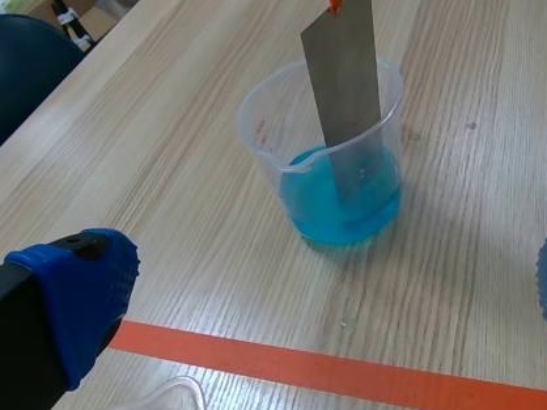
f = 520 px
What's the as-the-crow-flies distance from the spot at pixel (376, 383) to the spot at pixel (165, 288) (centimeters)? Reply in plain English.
Straight-line distance, the spot at pixel (376, 383) to the spot at pixel (165, 288): 15.6 cm.
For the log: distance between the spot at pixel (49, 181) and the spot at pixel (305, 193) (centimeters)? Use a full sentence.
Measured in 3D, the distance from the spot at pixel (49, 181) to the spot at pixel (305, 193) is 29.4 cm.
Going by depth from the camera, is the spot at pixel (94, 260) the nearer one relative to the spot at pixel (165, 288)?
yes
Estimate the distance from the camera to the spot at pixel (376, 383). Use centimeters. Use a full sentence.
The spot at pixel (376, 383) appears at a camera distance of 25.1 cm.
